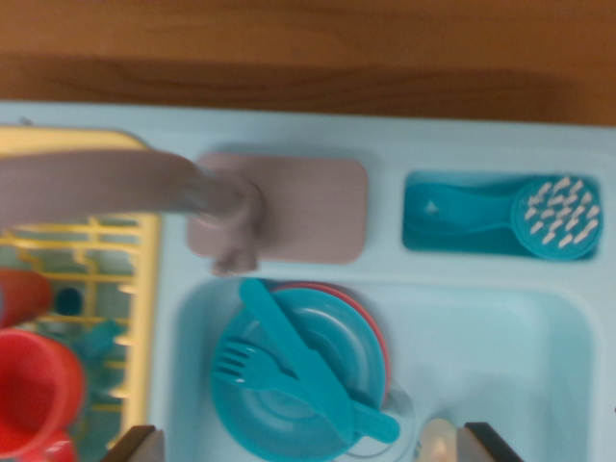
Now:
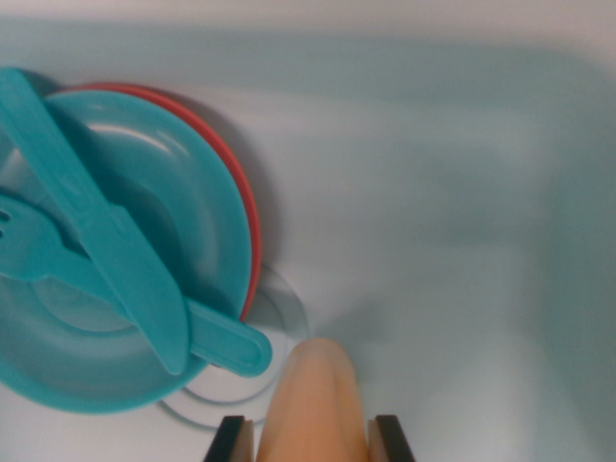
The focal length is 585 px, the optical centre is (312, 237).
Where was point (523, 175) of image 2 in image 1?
[530, 325]
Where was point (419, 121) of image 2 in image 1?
[472, 296]
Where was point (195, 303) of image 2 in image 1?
[357, 403]
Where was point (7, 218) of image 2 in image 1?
[247, 357]
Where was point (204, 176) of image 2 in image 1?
[357, 331]
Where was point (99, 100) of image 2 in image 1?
[300, 292]
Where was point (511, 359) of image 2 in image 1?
[529, 427]
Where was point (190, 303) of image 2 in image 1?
[354, 403]
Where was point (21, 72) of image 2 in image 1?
[259, 280]
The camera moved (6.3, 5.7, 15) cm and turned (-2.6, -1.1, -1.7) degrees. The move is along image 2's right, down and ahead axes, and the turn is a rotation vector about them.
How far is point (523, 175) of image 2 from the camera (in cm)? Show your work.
In image 1: (530, 325)
Lens distortion: small
Without the rotation = (530, 325) rotated by (2.6, 1.1, 1.7) degrees = (539, 305)
Shift in y = 305 − 175 = 130 px
Pixels from centre = 305 − 237 = 68 px
Depth = (focal length × move down − pixels from centre × move ahead) ÷ shift = (585 × 5.7 − 68 × 15) ÷ 130 = (3334.5 − 1020) ÷ 130 = 2314.5 ÷ 130 = 17.8 cm
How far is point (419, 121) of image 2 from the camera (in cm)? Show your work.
In image 1: (472, 296)
Lens distortion: small
Without the rotation = (472, 296) rotated by (2.6, 1.1, 1.7) degrees = (482, 274)
Shift in y = 274 − 121 = 153 px
Pixels from centre = 274 − 237 = 37 px
Depth = (focal length × move down − pixels from centre × move ahead) ÷ shift = (585 × 5.7 − 37 × 15) ÷ 153 = (3334.5 − 555) ÷ 153 = 2779.5 ÷ 153 = 18.2 cm
